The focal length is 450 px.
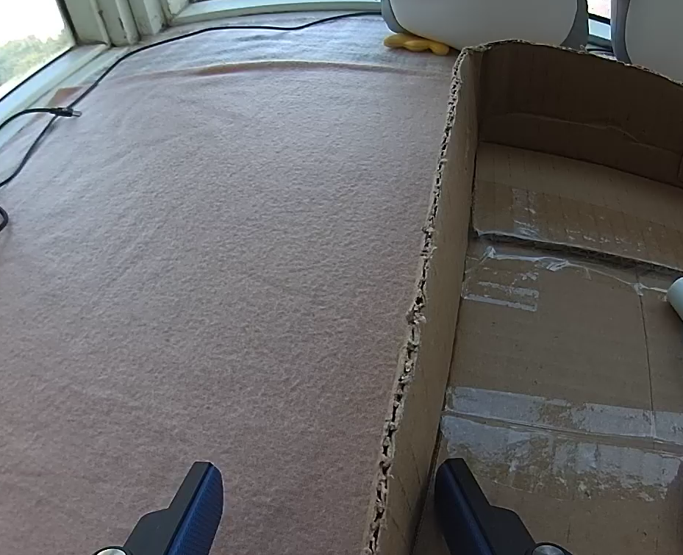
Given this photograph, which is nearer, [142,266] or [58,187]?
[142,266]

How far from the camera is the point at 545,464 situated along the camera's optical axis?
0.12 metres

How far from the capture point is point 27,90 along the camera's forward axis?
0.39m

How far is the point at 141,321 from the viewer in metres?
0.17

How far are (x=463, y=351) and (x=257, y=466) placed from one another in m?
0.08

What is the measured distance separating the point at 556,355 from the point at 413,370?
0.09m

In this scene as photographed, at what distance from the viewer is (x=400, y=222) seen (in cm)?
19.8

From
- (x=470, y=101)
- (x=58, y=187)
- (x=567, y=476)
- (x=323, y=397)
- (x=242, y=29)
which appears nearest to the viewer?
(x=567, y=476)

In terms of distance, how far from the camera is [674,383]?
13.0cm

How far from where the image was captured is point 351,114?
0.27 meters

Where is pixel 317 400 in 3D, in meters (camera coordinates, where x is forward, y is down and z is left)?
(0.144, 0.040, 0.008)

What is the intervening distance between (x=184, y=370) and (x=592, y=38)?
1.571 ft

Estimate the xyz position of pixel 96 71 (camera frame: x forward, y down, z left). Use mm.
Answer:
(424, -247, 271)

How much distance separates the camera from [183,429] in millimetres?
140

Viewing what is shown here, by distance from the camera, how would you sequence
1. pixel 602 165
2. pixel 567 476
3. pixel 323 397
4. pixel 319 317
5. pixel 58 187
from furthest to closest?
pixel 58 187 → pixel 602 165 → pixel 319 317 → pixel 323 397 → pixel 567 476

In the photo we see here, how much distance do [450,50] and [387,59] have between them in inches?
2.29

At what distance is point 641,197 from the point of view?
19.7 centimetres

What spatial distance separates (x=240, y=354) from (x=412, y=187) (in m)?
0.12

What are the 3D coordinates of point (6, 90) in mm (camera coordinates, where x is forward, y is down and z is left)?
(379, -234, 372)

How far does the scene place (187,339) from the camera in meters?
0.17

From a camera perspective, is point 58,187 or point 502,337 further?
point 58,187

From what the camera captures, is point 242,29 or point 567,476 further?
point 242,29
